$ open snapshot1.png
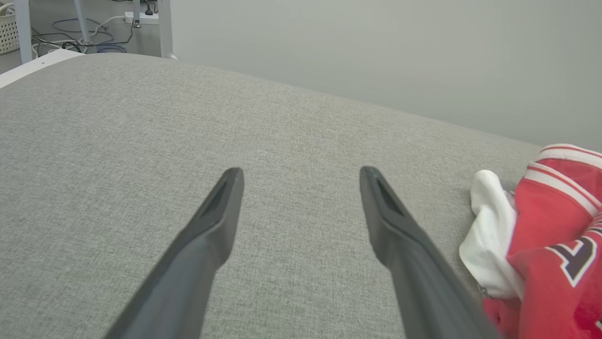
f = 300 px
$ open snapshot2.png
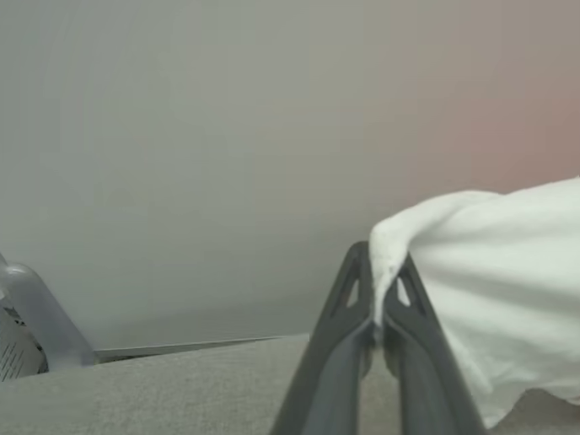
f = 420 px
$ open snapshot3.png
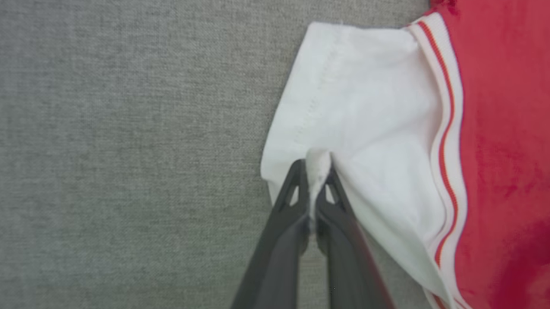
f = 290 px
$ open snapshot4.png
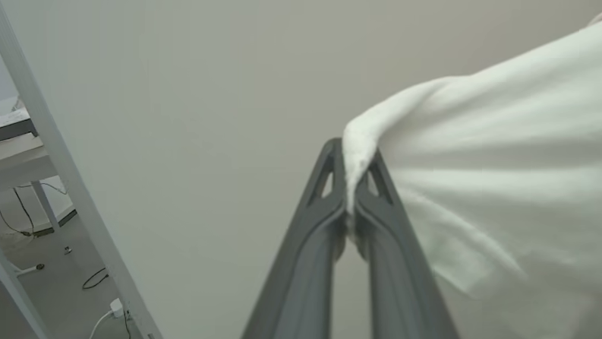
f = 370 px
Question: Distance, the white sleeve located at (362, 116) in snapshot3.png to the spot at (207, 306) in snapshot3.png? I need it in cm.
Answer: Approximately 10.9 cm.

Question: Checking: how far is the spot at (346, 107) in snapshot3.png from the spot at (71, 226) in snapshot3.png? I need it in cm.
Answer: Approximately 12.1 cm.

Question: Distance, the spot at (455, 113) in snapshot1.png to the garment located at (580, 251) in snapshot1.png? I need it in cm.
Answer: Approximately 54.0 cm.

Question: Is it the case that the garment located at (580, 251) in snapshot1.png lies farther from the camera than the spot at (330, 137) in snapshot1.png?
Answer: No.

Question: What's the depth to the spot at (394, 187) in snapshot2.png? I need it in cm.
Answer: Approximately 38.6 cm.

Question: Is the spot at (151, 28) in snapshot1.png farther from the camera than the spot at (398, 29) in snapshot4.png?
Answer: Yes.

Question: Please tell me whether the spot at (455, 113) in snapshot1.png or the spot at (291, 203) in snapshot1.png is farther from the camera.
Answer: The spot at (455, 113) in snapshot1.png.

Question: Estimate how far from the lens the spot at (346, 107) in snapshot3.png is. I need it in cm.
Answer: Approximately 12.6 cm.

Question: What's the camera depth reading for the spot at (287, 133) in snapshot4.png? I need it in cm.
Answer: Approximately 46.4 cm.

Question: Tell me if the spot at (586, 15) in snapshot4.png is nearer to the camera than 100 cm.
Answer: Yes.

